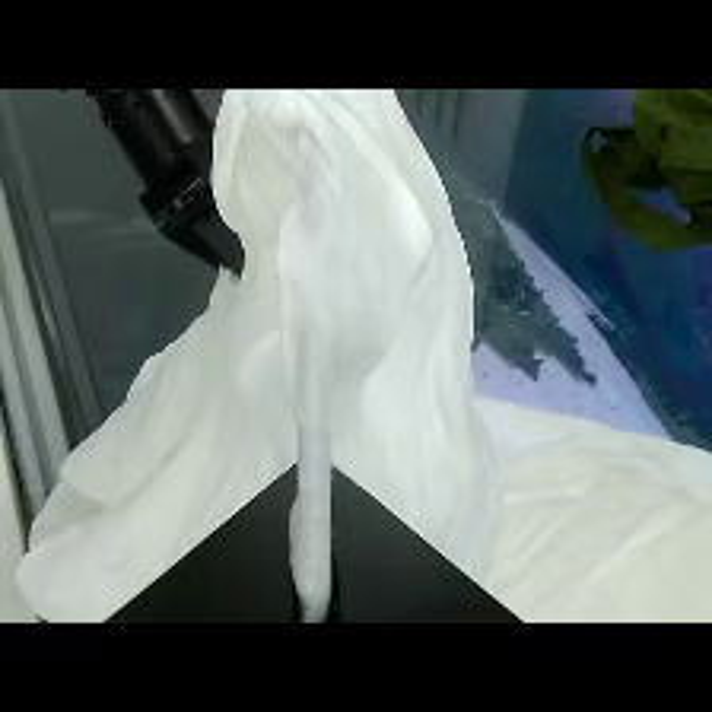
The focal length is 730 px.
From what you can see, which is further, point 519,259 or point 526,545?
point 519,259

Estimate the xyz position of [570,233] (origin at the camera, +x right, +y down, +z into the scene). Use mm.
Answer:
(232, -143, 644)

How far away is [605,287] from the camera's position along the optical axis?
61.8 centimetres

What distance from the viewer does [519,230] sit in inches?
26.88

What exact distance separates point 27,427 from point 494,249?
1.457 feet

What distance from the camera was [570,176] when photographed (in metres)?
0.662

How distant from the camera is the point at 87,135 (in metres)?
0.737

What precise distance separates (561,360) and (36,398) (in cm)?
43.3

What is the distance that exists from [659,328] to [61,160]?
1.864 ft

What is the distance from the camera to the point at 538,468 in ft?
1.541

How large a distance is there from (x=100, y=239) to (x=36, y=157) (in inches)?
5.69

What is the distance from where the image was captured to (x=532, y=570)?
42.1cm

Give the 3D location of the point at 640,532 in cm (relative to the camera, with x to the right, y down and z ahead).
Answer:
(19.4, 8.0, 42.7)

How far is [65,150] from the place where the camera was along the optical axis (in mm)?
724

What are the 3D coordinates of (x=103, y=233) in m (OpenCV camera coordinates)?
(-0.184, -0.146, 0.656)

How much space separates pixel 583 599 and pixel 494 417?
139 mm

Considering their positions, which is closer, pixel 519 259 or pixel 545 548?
pixel 545 548

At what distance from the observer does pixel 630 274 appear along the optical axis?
1.983 feet

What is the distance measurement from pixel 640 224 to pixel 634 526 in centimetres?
30.6

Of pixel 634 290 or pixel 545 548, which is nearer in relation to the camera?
pixel 545 548

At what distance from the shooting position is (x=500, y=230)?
0.693 metres
